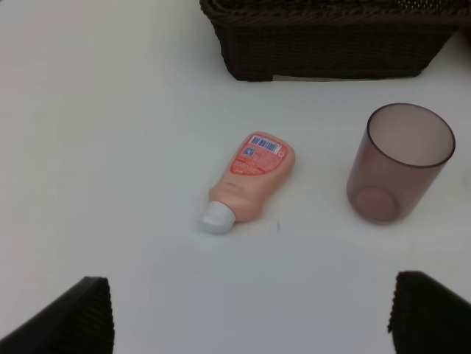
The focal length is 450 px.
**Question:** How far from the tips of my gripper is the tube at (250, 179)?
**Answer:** about 29 cm

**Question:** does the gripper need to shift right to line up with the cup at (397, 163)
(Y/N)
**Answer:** Y

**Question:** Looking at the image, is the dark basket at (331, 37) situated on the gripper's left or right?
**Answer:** right

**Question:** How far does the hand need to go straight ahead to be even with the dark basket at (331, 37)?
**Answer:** about 39 cm

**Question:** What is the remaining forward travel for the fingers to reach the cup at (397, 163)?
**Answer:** about 22 cm

